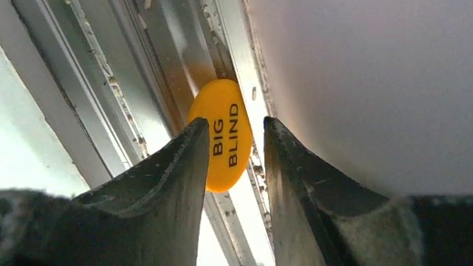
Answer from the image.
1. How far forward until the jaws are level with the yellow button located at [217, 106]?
1.5 centimetres ahead.
